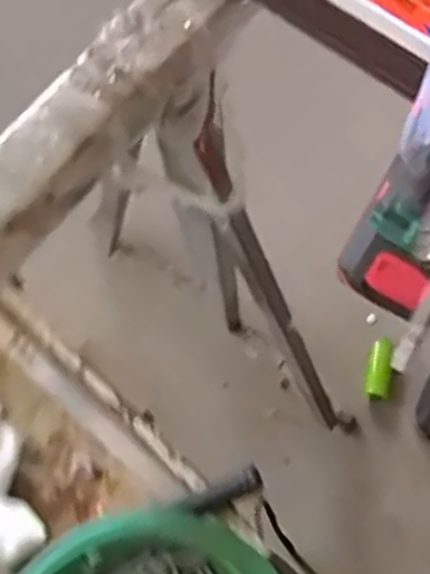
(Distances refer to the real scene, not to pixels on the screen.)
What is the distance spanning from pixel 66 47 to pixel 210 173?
55.70 inches

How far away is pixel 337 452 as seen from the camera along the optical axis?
125.8 centimetres

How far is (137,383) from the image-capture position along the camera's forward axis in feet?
3.763

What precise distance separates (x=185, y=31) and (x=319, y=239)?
68.8 centimetres

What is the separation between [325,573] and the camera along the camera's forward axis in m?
1.190

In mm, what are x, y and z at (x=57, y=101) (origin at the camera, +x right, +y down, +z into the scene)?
(-102, -122, 527)

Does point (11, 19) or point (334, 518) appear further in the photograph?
point (11, 19)

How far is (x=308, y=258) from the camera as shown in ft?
3.919

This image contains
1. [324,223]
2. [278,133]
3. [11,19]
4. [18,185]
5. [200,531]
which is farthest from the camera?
[11,19]

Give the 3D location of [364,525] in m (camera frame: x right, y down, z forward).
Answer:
(0.233, 0.369, 1.219)

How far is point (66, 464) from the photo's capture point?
68.0 centimetres

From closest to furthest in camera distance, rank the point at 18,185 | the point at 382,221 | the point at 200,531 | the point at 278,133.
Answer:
1. the point at 382,221
2. the point at 18,185
3. the point at 200,531
4. the point at 278,133

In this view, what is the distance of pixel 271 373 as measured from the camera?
1.256m

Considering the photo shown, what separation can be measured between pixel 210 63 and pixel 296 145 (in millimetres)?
546

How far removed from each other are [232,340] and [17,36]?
0.997 meters

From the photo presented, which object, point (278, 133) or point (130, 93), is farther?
point (278, 133)

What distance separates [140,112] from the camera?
0.542 meters

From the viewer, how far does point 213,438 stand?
47.45 inches

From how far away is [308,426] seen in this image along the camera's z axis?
125.9 cm

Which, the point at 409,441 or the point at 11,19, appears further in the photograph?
the point at 11,19

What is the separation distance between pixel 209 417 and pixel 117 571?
57.8cm

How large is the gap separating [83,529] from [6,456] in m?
0.113

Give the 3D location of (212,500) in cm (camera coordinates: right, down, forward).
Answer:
(-0.1, 16.8, 63.1)
